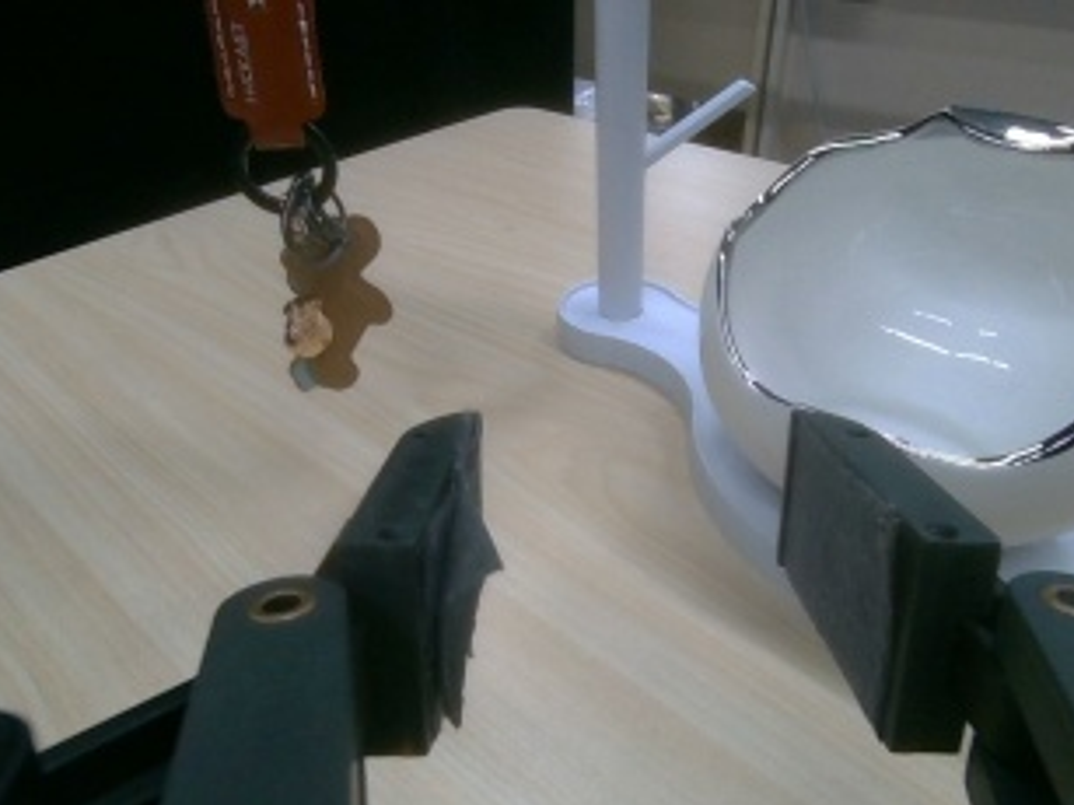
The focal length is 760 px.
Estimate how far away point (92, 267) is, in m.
0.431
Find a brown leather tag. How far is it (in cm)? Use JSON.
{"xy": [264, 36], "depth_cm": 18.0}
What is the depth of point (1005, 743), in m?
0.067
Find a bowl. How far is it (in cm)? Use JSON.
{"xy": [970, 288], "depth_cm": 25.7}
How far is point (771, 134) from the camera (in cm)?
176.7
